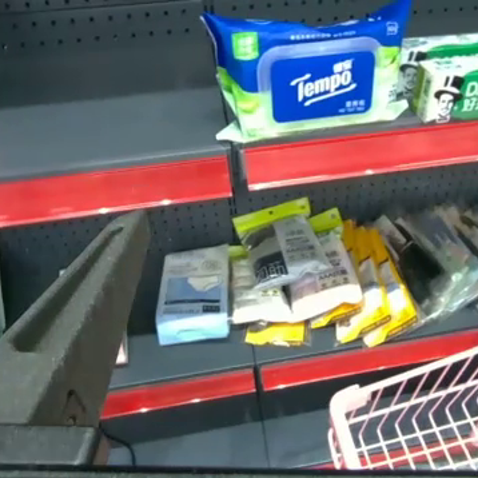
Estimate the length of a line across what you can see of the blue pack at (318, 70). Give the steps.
Real size ≈ 16.6 cm
Opposite edges: (218, 77), (398, 65)
Size in pixels = sqrt((398 - 218)^2 + (77 - 65)^2) = 180 px
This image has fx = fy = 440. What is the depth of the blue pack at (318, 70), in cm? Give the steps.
Depth = focal length * real size / size in pixels = 440 * 16.6 / 180 = 40.6 cm
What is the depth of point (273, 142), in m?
0.422
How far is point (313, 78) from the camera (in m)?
0.390
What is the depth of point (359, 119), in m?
0.430
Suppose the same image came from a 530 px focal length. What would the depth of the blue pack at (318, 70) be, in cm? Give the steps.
Depth = focal length * real size / size in pixels = 530 * 16.6 / 180 = 48.9 cm
